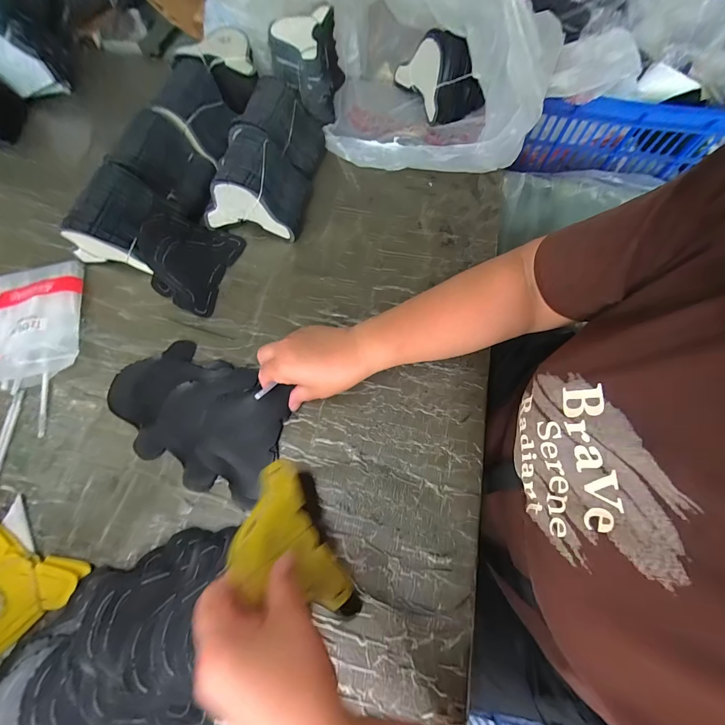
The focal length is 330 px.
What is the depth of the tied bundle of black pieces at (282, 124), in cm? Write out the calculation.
Edges: (326, 4), (260, 227)
Real size ≈ 35.8 cm
Apparent size = √((326 − 260)² + (227 − 4)²) = 233 px
Distance from the camera = focal length × real size ÷ apparent size = 330 × 35.8 ÷ 233 = 50.7 cm
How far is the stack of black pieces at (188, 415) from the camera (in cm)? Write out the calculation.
Edges: (115, 376), (278, 456)
Real size ≈ 21.0 cm
Apparent size = √((278 − 115)² + (456 − 376)²) = 182 px
Distance from the camera = focal length × real size ÷ apparent size = 330 × 21.0 ÷ 182 = 38.1 cm
